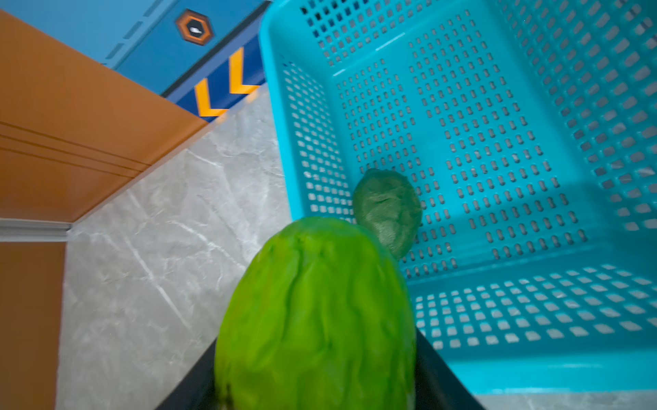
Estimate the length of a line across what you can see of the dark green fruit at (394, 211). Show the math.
Real span ≈ 6.9 cm
Opposite edges: (360, 180), (416, 232)
Span in the image = sqrt((416 - 360)^2 + (232 - 180)^2) = 76 px
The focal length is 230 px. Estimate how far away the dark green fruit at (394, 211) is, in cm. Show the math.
Depth = focal length * real span / span in the image = 230 * 6.9 / 76 = 20.9 cm
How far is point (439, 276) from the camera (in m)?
0.233
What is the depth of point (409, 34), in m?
0.287
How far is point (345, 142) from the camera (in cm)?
30.1
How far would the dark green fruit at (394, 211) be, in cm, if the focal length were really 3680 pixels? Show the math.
Depth = focal length * real span / span in the image = 3680 * 6.9 / 76 = 334.1 cm
